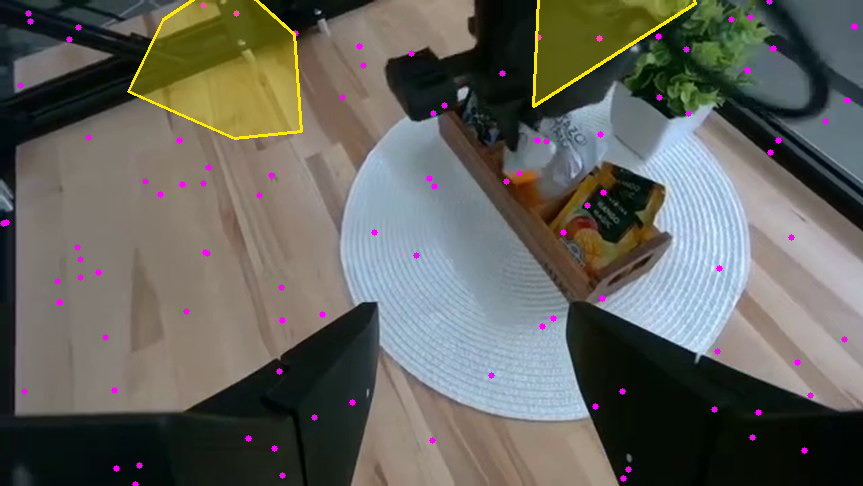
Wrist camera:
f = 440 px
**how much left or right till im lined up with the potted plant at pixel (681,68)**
right by 17.4 cm

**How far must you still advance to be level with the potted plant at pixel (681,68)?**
about 26.7 cm

